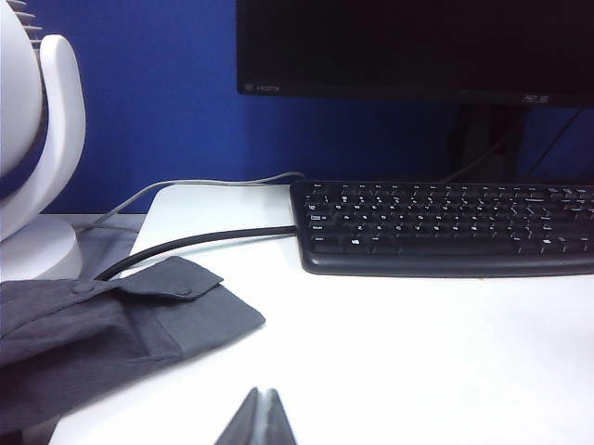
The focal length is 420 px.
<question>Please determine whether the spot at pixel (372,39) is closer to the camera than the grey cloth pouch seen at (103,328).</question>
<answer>no</answer>
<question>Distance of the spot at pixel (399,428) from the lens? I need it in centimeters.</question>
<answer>I'd say 22.8 cm.</answer>
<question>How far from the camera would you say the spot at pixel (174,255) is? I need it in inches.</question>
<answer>Around 14.9 in.</answer>
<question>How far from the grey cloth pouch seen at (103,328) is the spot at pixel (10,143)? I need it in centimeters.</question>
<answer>Around 18.3 cm, point to point.</answer>
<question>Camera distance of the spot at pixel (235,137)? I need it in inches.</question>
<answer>Roughly 21.6 in from the viewpoint.</answer>
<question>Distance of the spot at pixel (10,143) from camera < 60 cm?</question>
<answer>yes</answer>
